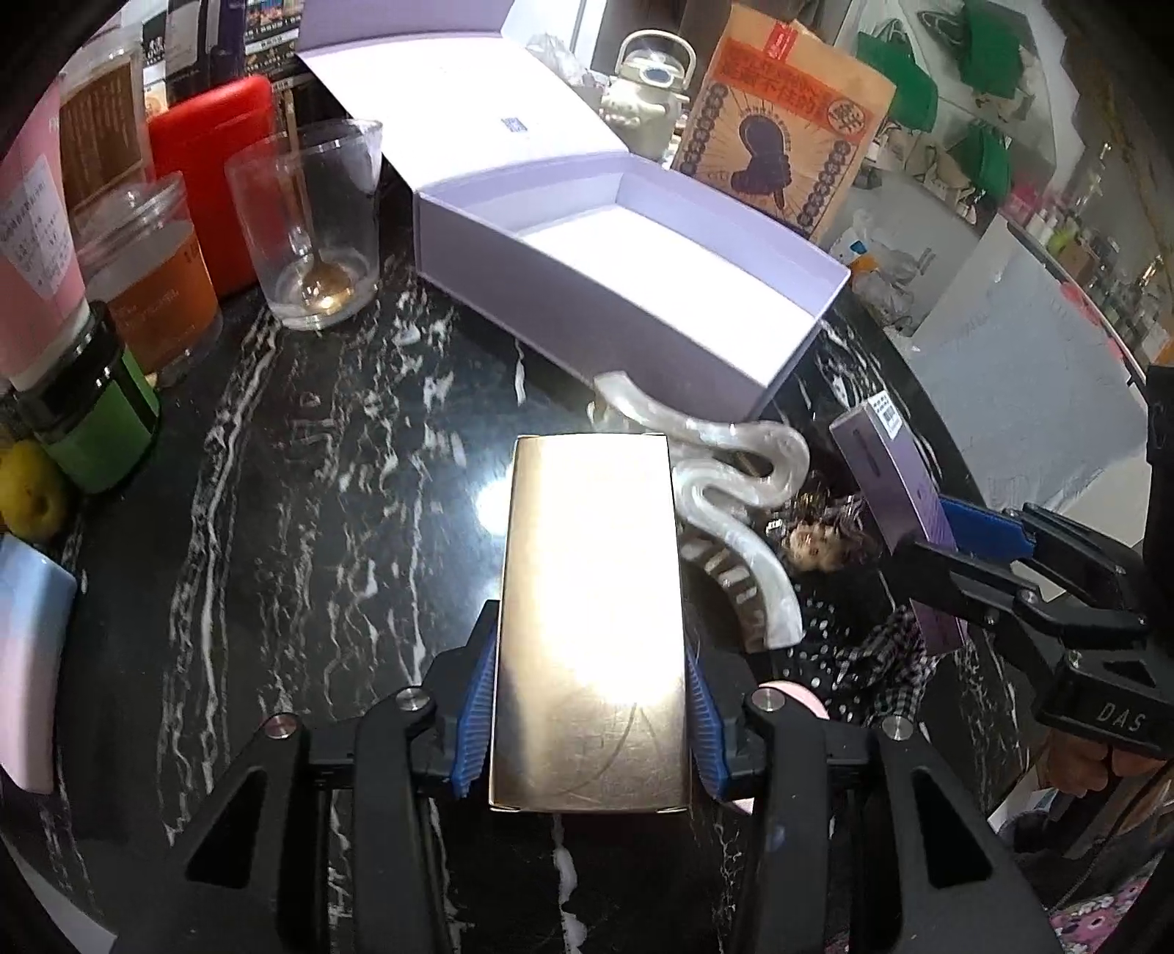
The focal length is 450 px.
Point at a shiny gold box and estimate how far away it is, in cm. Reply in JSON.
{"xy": [588, 700], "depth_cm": 9.2}
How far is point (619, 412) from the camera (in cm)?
17.0
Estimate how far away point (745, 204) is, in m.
0.322
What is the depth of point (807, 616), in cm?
15.0
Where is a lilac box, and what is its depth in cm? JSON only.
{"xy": [601, 256], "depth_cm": 29.3}
